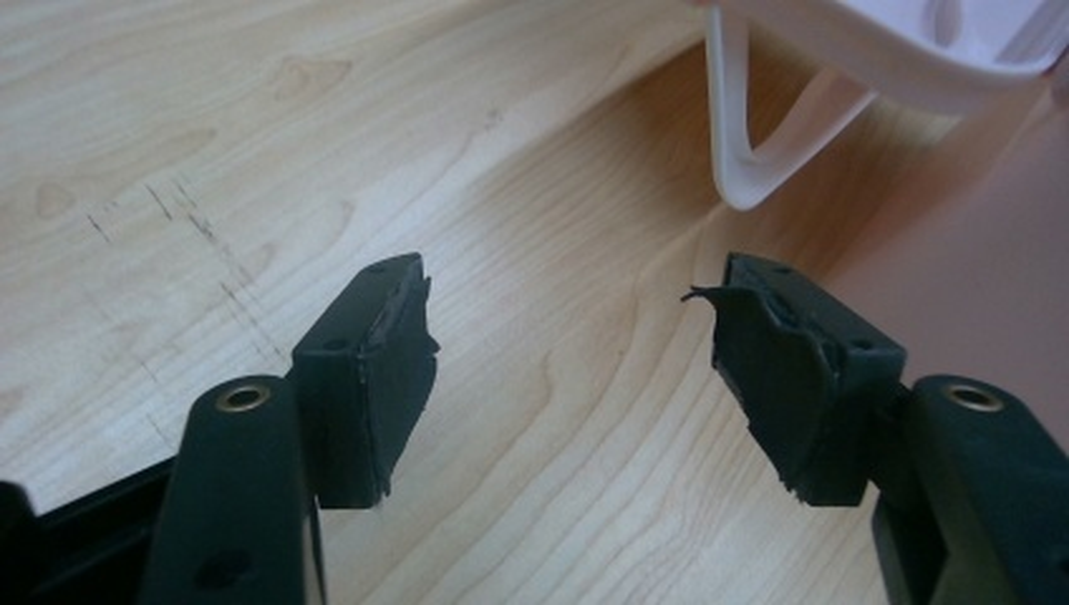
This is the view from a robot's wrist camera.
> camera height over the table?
7.3 in.
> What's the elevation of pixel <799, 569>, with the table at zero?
0.0 in.
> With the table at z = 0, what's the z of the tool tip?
3.7 in.
